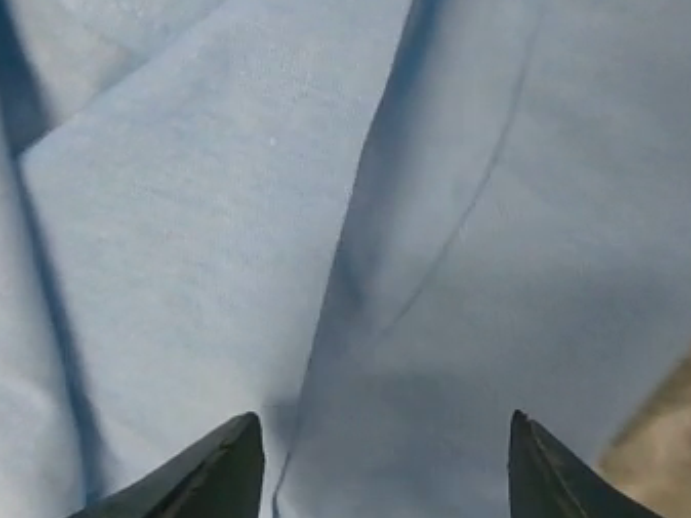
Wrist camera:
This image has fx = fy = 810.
**How far does pixel 265,113 lie from the point of view of this shot? Round it. Tell me briefly.**
It's 7 inches away.

**How far does pixel 431,39 lie from the point of view of this shot? Round it. Tell me briefly.**
It's 6 inches away.

**How far does pixel 417,387 lie from the point of view of this shot? Round it. Tell me briefly.**
It's 7 inches away.

**How far does pixel 404,240 lie from the point of view of this shot? Round it. Tell me briefly.**
It's 7 inches away.

**How far does pixel 519,148 lie from the point of view of this shot? Round it. Tell me briefly.**
It's 6 inches away.

**How far does pixel 679,80 lie from the point of view of this shot? Round it. Tell me briefly.**
It's 6 inches away.

**From the camera, how far is pixel 201,486? Round it. Tell me briefly.**
Around 4 inches.

